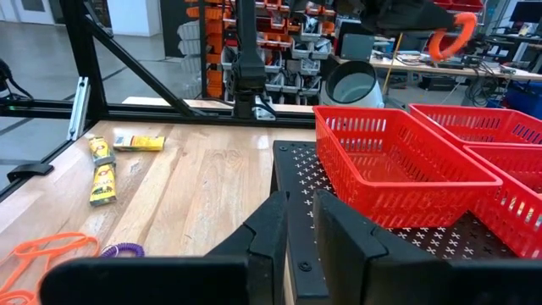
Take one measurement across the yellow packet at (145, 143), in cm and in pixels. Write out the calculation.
Physical size ≈ 10.4 cm
Opposite edges: (114, 143), (163, 143)
Size in the image = 163 - 114 = 49 px
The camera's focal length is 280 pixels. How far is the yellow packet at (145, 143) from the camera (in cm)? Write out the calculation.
Distance = focal length · physical size / size in the image = 280 · 10.4 / 49 = 59.4 cm
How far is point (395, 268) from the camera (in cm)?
4.8
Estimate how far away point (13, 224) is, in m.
0.376
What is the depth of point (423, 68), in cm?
223.5
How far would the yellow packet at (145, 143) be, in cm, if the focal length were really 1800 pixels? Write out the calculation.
Distance = focal length · physical size / size in the image = 1800 · 10.4 / 49 = 382.0 cm
